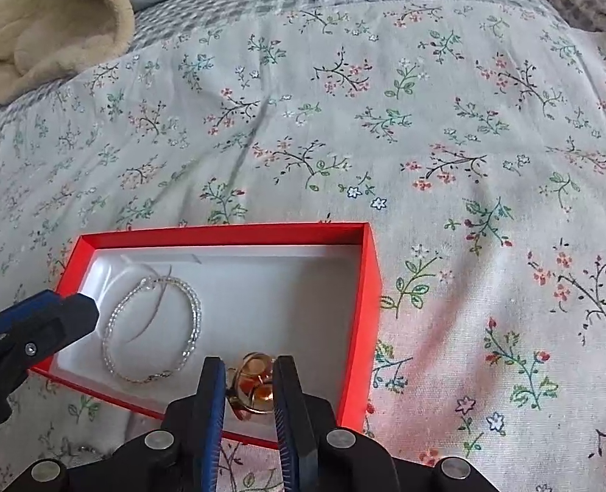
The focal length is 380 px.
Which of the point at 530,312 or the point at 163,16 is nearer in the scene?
the point at 530,312

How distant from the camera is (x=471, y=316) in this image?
17.6cm

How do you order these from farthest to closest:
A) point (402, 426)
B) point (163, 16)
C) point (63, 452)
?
point (163, 16) → point (63, 452) → point (402, 426)

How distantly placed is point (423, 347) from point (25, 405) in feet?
0.914

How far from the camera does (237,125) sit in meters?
0.336

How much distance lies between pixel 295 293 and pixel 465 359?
3.56 inches

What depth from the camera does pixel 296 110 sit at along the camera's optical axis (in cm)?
31.7

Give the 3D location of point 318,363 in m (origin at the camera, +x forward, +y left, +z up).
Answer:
(0.144, -0.007, -0.046)

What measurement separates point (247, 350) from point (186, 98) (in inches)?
12.05

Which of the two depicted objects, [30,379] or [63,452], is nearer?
[63,452]

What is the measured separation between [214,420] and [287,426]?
0.018 meters

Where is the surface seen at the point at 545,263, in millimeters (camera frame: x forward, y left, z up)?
(179, -137, -7)

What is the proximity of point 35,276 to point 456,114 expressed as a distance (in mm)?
392

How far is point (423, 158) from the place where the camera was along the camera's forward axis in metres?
0.238

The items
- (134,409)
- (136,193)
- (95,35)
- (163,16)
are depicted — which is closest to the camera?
(134,409)

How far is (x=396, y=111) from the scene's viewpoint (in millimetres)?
289

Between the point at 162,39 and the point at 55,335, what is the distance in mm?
412

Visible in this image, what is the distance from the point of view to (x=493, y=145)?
9.46 inches

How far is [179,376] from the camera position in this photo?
161 mm

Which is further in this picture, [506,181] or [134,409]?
[506,181]

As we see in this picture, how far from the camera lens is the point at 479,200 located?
20.9cm

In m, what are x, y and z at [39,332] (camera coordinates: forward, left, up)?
(0.116, 0.101, -0.032)

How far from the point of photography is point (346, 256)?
160mm
